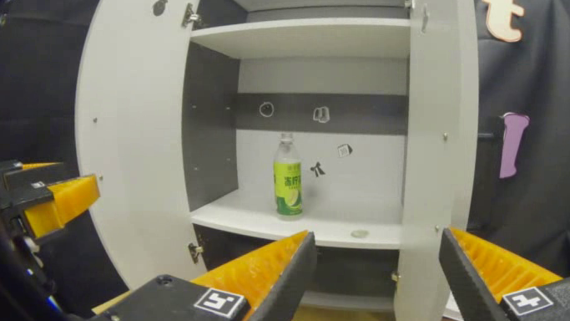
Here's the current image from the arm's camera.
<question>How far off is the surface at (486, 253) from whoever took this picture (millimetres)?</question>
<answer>91</answer>
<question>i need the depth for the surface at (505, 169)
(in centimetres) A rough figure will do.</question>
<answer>75</answer>
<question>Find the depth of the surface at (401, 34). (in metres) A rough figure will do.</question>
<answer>0.40</answer>
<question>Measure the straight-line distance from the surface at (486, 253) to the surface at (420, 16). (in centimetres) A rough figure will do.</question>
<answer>35</answer>
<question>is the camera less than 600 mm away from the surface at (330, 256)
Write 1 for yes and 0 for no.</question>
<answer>0</answer>
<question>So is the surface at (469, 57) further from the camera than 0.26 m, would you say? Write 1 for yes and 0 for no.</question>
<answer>0</answer>
